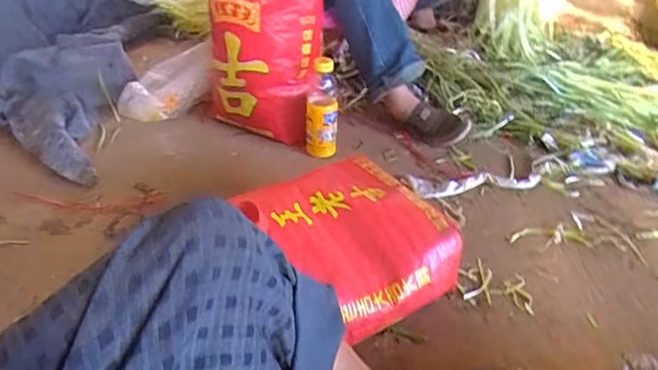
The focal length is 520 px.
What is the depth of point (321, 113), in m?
1.129
